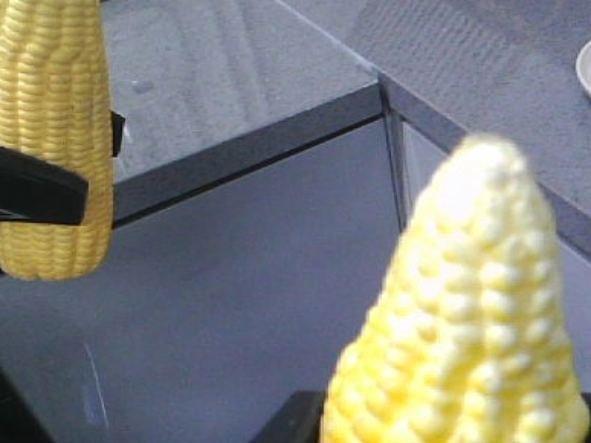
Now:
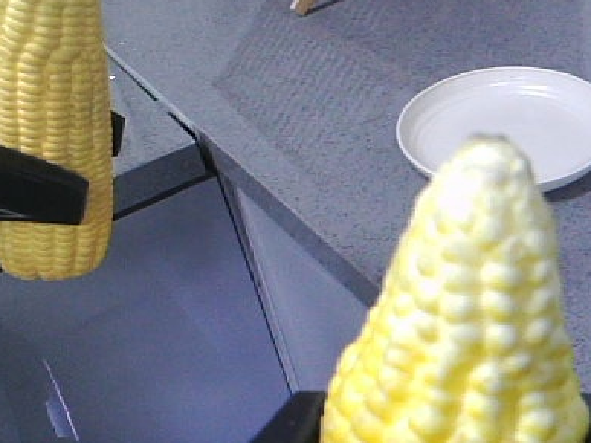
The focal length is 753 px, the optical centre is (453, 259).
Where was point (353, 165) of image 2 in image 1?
[531, 104]
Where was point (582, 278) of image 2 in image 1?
out of view
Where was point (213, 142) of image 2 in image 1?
[393, 82]
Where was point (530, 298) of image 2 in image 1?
moved
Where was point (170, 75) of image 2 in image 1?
[341, 23]
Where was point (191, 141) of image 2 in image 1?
[374, 80]
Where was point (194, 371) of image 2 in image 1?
[347, 301]
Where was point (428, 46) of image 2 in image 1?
[584, 2]
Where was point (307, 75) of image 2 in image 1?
[472, 25]
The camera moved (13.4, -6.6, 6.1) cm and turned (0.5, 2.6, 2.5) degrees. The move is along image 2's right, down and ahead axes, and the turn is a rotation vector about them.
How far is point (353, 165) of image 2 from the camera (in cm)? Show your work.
Match in image 1: (531, 104)
Lens distortion: small
Without the rotation = (531, 104) rotated by (-0.5, -2.6, -2.5) degrees = (490, 109)
Parallax in x = 490 - 353 = 137 px
Pixels from centre = 490 - 453 = 37 px
Depth = (focal length * move right - pixels from centre * move ahead) / parallax = (753 * 13.4 - 37 * 6.1) / 137 = (10090.2 - 225.7) / 137 = 9864.5 / 137 = 72.0 cm
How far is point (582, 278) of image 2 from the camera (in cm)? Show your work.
Match in image 1: out of view, so can't triangulate
Depth ≈ 57.5 cm
